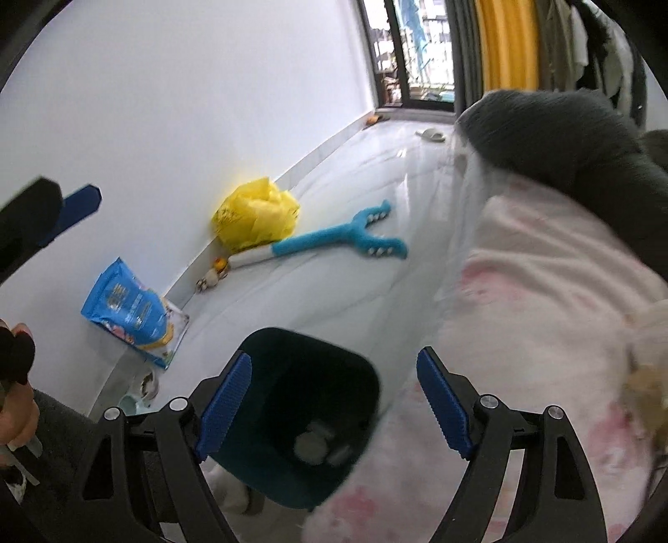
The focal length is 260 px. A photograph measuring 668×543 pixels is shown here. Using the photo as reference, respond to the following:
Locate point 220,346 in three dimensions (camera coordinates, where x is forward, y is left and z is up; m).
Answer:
(0.708, 0.341, -0.196)

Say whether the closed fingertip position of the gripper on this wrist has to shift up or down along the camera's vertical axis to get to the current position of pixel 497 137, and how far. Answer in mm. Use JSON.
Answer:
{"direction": "up", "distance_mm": 208}

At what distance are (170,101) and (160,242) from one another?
49.6cm

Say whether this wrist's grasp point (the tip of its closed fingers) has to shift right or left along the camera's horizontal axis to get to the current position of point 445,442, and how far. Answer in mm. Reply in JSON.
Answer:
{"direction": "right", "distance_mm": 60}

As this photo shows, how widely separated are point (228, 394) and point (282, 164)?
124.5cm

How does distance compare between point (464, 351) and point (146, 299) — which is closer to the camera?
point (464, 351)

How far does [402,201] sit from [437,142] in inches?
29.63

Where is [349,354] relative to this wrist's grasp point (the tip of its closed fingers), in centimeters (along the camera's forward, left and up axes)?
(19.2, -1.9, -5.7)

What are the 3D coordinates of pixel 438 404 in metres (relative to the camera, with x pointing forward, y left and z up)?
(0.083, -0.040, -0.046)

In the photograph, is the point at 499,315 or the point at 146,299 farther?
the point at 146,299

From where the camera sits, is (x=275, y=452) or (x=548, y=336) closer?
(x=548, y=336)

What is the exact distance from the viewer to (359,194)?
107.9cm

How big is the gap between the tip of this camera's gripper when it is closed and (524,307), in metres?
0.130

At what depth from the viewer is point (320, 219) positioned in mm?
1007

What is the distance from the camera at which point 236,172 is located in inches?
36.82

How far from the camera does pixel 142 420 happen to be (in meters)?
0.060

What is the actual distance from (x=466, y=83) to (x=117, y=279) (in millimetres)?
2070

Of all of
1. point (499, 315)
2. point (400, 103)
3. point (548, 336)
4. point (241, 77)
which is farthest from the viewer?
point (400, 103)

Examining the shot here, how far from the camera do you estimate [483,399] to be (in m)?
0.068

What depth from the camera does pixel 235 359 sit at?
0.101 m

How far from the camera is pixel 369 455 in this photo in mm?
166

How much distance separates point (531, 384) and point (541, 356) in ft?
0.065

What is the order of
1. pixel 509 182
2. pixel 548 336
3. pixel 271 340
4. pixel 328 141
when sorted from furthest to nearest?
pixel 328 141
pixel 271 340
pixel 509 182
pixel 548 336

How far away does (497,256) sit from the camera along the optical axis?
0.582 feet

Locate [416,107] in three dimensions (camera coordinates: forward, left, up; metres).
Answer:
(1.767, -0.714, 1.505)

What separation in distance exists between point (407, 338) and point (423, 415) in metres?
0.488

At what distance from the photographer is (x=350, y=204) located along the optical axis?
3.397 feet
